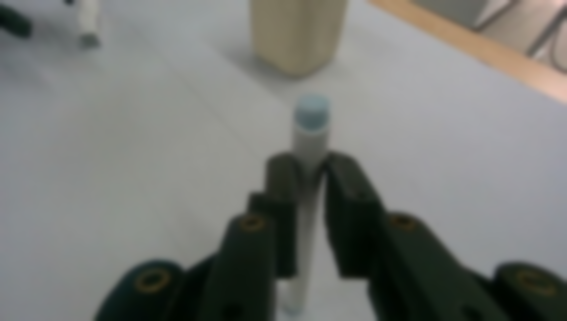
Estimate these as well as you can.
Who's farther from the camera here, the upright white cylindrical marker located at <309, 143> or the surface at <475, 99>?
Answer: The surface at <475, 99>.
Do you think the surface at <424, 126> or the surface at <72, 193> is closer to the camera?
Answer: The surface at <72, 193>.
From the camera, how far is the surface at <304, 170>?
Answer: 10.2 centimetres.
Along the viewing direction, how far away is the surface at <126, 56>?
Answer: 33.5 centimetres.
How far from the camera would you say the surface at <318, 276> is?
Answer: 19.8 centimetres.
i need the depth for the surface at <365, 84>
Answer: 31.7 centimetres.
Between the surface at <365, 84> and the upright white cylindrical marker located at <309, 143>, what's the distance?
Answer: 25.1 centimetres.
